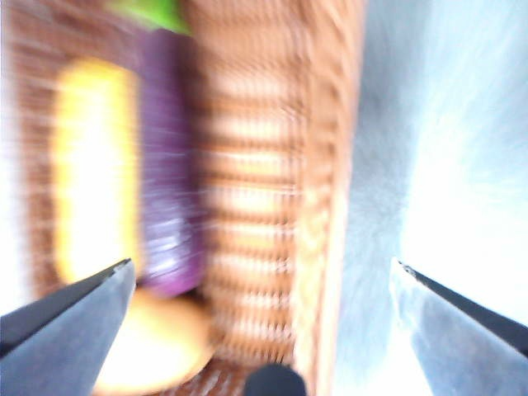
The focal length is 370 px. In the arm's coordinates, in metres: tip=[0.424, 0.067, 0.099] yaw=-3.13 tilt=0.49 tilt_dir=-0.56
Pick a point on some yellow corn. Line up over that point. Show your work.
Yellow corn: at (95, 165)
Going straight down, the gripper lands at: (326, 230)
Gap right in the image ~ -0.118 m
Gap up in the image ~ 0.033 m
Image right, in the arm's axes = (cos(yaw), sin(yaw)) = (cos(-3.13), sin(-3.13)) = (-1.000, -0.012)
Image up, in the arm's axes = (-sin(yaw), cos(yaw)) = (0.012, -1.000)
Move = gap right * image right + gap up * image up = -0.118 * (-1.000, -0.012) + 0.033 * (0.012, -1.000) = (0.118, -0.032) m
Goal = tip + move = (0.424, 0.067) + (0.118, -0.032) = (0.542, 0.035) m
Distance to move = sqrt(0.118**2 + (-0.032)**2) = 0.122 m
Lined up already (within 0.02 m)? 0.122 >= 0.02, so no
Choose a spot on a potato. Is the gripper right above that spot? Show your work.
Potato: at (157, 346)
Going straight down, the gripper lands at: (326, 230)
Gap right in the image ~ -0.012 m
Gap up in the image ~ -0.010 m
Image right, in the arm's axes = (cos(yaw), sin(yaw)) = (cos(-3.13), sin(-3.13)) = (-1.000, -0.012)
Image up, in the arm's axes = (-sin(yaw), cos(yaw)) = (0.012, -1.000)
Move = gap right * image right + gap up * image up = -0.012 * (-1.000, -0.012) + (-0.010) * (0.012, -1.000) = (0.012, 0.010) m
Goal = tip + move = (0.424, 0.067) + (0.012, 0.010) = (0.436, 0.077) m
Distance to move = sqrt(0.012**2 + 0.010**2) = 0.016 m
Lined up (within 0.02 m)? 0.016 < 0.02, so yes
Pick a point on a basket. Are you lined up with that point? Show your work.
Basket: at (264, 206)
Going straight down, the gripper lands at: (326, 230)
Gap right in the image ~ -0.036 m
Gap up in the image ~ 0.011 m
Image right, in the arm's axes = (cos(yaw), sin(yaw)) = (cos(-3.13), sin(-3.13)) = (-1.000, -0.012)
Image up, in the arm's axes = (-sin(yaw), cos(yaw)) = (0.012, -1.000)
Move = gap right * image right + gap up * image up = -0.036 * (-1.000, -0.012) + 0.011 * (0.012, -1.000) = (0.036, -0.011) m
Goal = tip + move = (0.424, 0.067) + (0.036, -0.011) = (0.460, 0.056) m
Distance to move = sqrt(0.036**2 + (-0.011)**2) = 0.038 m
Lined up (within 0.02 m)? 0.038 >= 0.02, so no
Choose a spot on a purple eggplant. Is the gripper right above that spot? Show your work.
Purple eggplant: at (169, 165)
Going straight down, the gripper lands at: (326, 230)
Gap right in the image ~ -0.072 m
Gap up in the image ~ 0.035 m
Image right, in the arm's axes = (cos(yaw), sin(yaw)) = (cos(-3.13), sin(-3.13)) = (-1.000, -0.012)
Image up, in the arm's axes = (-sin(yaw), cos(yaw)) = (0.012, -1.000)
Move = gap right * image right + gap up * image up = -0.072 * (-1.000, -0.012) + 0.035 * (0.012, -1.000) = (0.072, -0.034) m
Goal = tip + move = (0.424, 0.067) + (0.072, -0.034) = (0.496, 0.033) m
Distance to move = sqrt(0.072**2 + (-0.034)**2) = 0.080 m
Lined up (within 0.02 m)? 0.080 >= 0.02, so no
